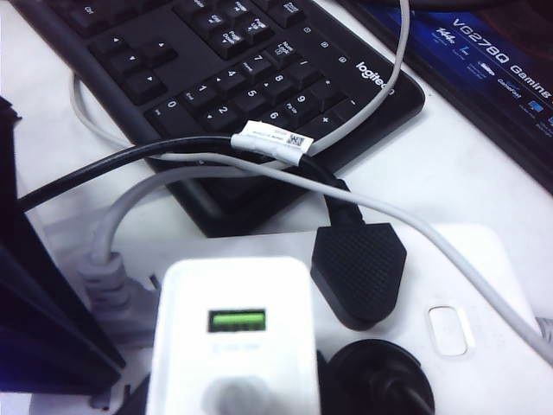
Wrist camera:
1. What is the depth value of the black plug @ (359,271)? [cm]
Its depth is about 13.9 centimetres.
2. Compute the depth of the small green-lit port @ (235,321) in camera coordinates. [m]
About 0.082 metres.
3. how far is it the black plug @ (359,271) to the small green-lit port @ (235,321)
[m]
They're about 0.068 metres apart.
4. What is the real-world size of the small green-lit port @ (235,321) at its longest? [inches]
Probably 0.5 inches.
